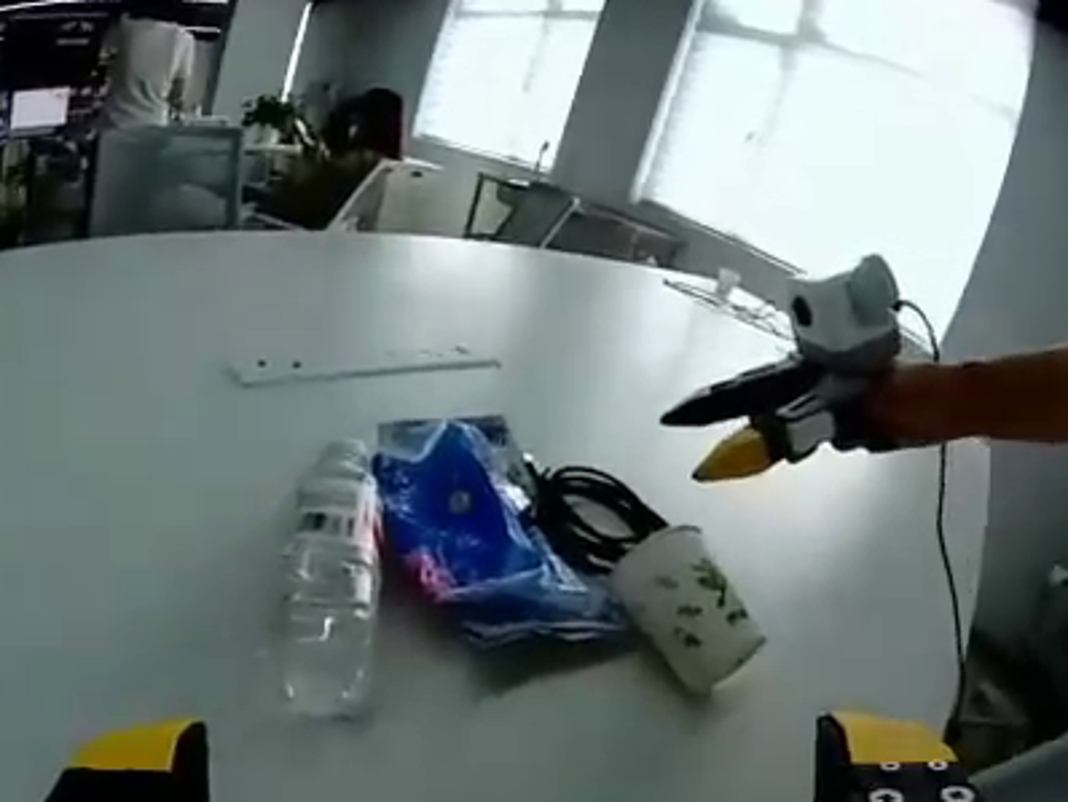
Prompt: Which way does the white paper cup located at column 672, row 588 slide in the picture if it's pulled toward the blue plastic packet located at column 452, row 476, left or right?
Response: Left.

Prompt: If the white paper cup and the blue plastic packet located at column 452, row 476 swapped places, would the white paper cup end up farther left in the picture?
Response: Yes.

